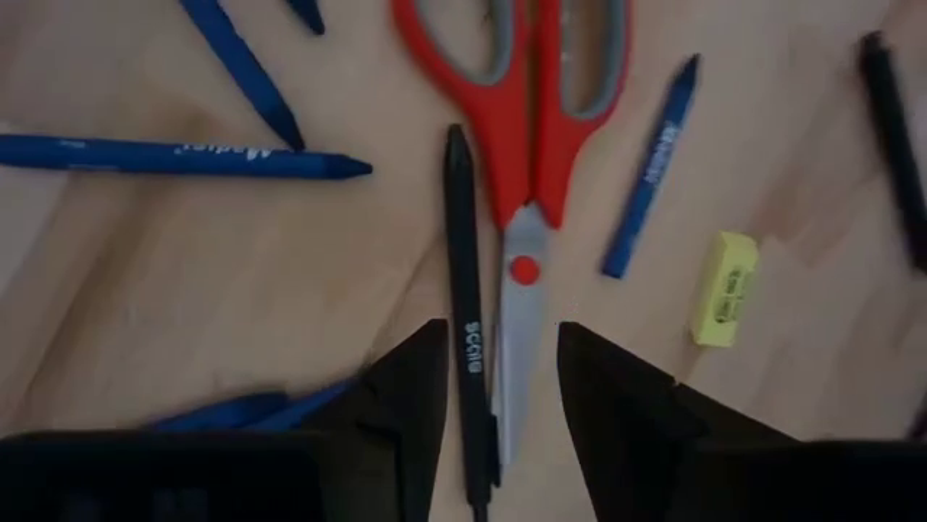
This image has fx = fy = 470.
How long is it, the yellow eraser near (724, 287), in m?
Somewhere around 0.052 meters.
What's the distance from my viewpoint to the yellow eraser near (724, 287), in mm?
About 205 millimeters from the camera.
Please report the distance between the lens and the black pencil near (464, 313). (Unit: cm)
The depth is 16.0 centimeters.
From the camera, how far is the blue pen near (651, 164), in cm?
The blue pen near (651, 164) sits about 17.7 centimeters away.
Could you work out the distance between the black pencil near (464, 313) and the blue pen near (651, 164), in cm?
Close to 9.1 centimeters.
